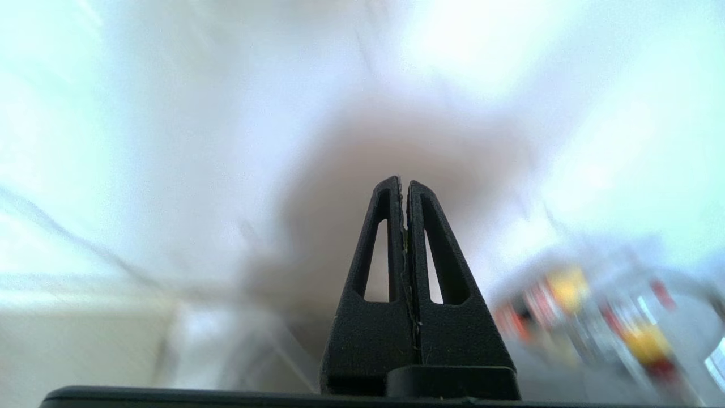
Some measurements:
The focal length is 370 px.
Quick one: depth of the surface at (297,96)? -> That's 13.3 in.
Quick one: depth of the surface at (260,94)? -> That's 12.9 in.
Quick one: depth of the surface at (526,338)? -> That's 28.9 in.
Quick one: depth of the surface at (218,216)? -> That's 16.1 in.
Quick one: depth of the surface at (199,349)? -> That's 19.8 in.
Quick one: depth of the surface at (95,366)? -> That's 17.6 in.
